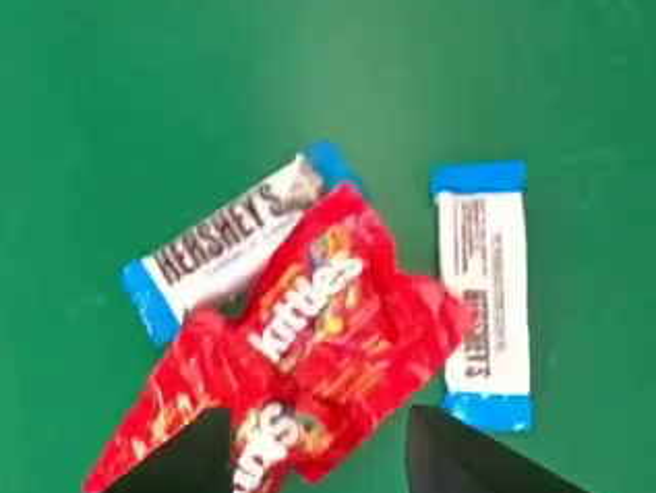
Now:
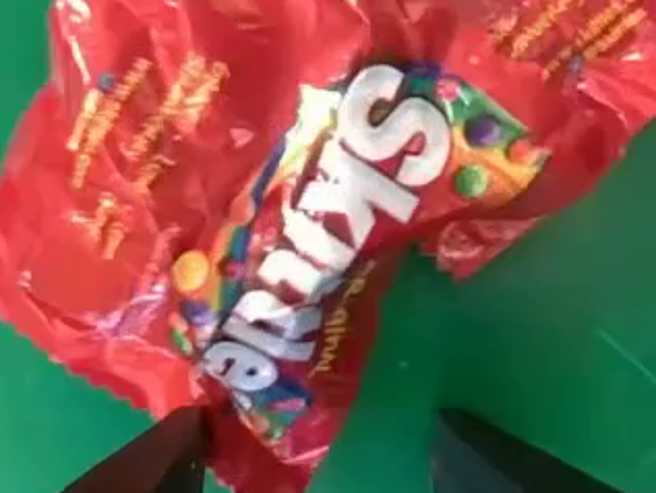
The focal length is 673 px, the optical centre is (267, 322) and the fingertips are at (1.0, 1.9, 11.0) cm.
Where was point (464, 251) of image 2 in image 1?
[310, 471]
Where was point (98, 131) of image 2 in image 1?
[165, 421]
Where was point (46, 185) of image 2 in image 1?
[136, 444]
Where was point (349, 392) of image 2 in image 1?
out of view
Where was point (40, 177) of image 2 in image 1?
[134, 440]
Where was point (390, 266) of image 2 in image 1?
[279, 479]
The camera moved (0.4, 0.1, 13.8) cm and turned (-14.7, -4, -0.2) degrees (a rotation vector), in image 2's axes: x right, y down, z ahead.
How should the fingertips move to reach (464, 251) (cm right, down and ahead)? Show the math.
In image 1: (310, 471)
Lens distortion: small
Corrected for the turn = (310, 471) rotated by (14.7, 4, 0.2) degrees = (356, 297)
Disparity in x = 356 − 464 = -108 px
Pixels from centre = 356 − 267 = 89 px
Depth = (focal length × move right − pixels from centre × move ahead) / disparity = (673 × 0.4 − 89 × 13.8) / (-108) = (269.2 − 1228.2) / (-108) = -959 / (-108) = 8.9 cm
Right of the camera = (x − centre x) × depth / focal length = (464 − 267) × 8.9 / 673 = 2.6 cm
Down from the camera = (y − centre y) × depth / focal length = (251 − 322) × 8.9 / 673 = -0.9 cm
Offset = (right, down, depth) − fingertips = (2.6, -0.9, 8.9) − (1.0, 1.9, 11.0) = (1.6, -2.8, -2.1) cm
Between the fingers? no
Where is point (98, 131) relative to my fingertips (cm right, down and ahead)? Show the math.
In image 1: (165, 421)
Lens distortion: small
Corrected for the turn = (165, 421) rotated by (14.7, 4, 0.2) degrees = (213, 247)
Disparity in y = 247 − 131 = 116 px
Pixels from centre = 247 − 322 = -75 px
Depth = (focal length × move down − pixels from centre × move ahead) / disparity = (673 × 0.1 − (-75) × 13.8) / 116 = (67.3 − (-1035)) / 116 = 1102.3 / 116 = 9.5 cm
Right of the camera = (x − centre x) × depth / focal length = (98 − 267) × 9.5 / 673 = -2.4 cm
Down from the camera = (y − centre y) × depth / focal length = (131 − 322) × 9.5 / 673 = -2.7 cm
Offset = (right, down, depth) − fingertips = (-2.4, -2.7, 9.5) − (1.0, 1.9, 11.0) = (-3.4, -4.6, -1.5) cm
Between the fingers? no
